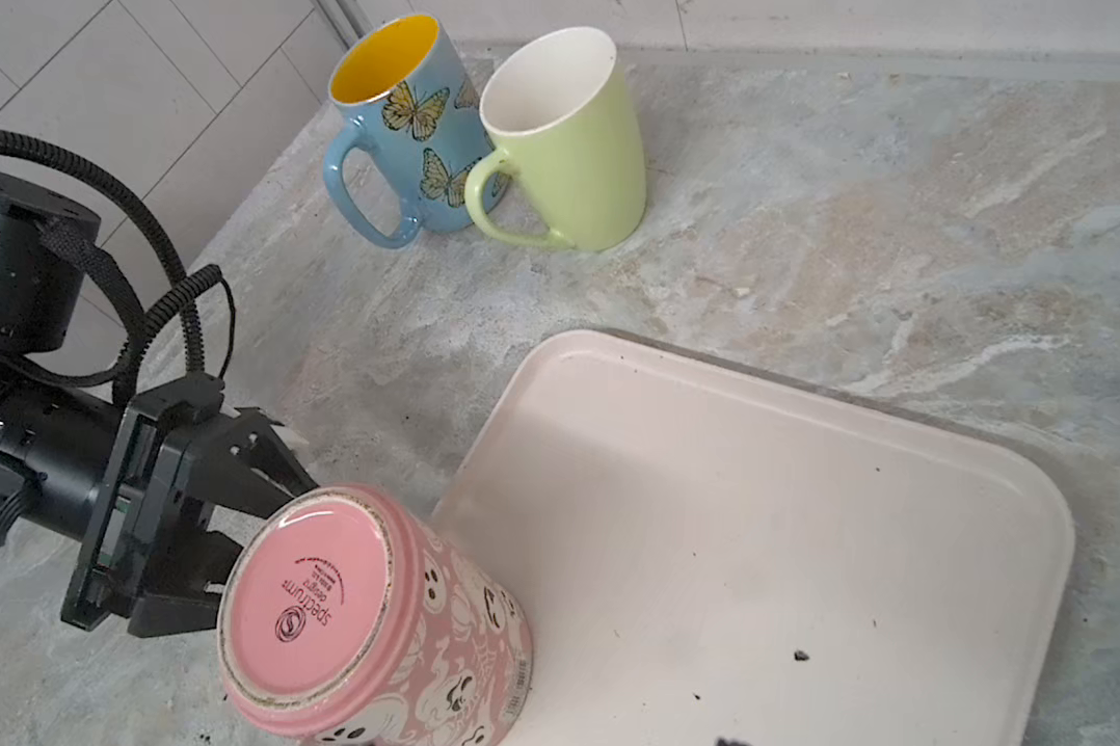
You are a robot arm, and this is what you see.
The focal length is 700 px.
Pushing the green mug at (578, 193) over toward the pink mug at (377, 647): left or right, camera view?

Left

If a grayscale depth render shows close things white and distant things black, which would be whiter, the green mug at (578, 193) or the pink mug at (377, 647)?

The pink mug

If the blue butterfly mug at (404, 94) and the green mug at (578, 193) got mixed up and traded places, where would the green mug at (578, 193) sit relative to the blue butterfly mug at (404, 94) afterward, left or right?

Left

If I push the pink mug at (377, 647) from its right side, will it move toward the centre or away from the centre of the photo?

Away from the centre

